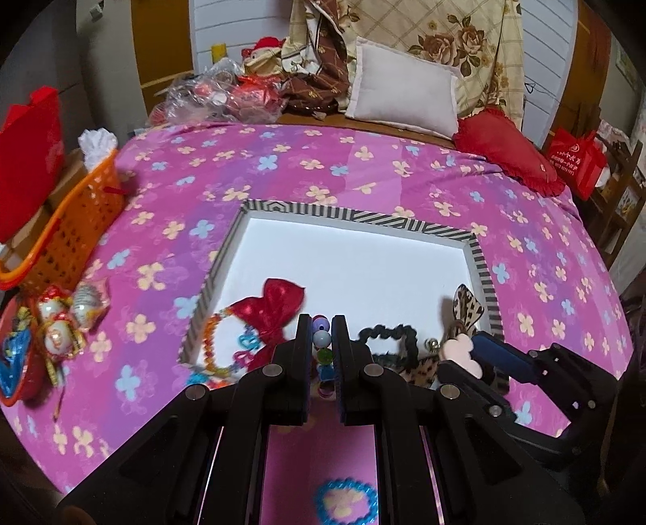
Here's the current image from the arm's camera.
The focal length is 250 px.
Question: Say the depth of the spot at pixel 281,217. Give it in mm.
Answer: About 341 millimetres.

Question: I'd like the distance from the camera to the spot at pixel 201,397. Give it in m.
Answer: 0.065 metres or so.

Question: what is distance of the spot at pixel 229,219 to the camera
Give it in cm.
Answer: 35.4 centimetres from the camera.

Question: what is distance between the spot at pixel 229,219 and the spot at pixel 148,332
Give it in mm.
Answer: roughly 201 millimetres

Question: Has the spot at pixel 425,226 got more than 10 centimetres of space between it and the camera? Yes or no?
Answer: Yes

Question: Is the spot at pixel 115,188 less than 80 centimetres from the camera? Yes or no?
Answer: Yes

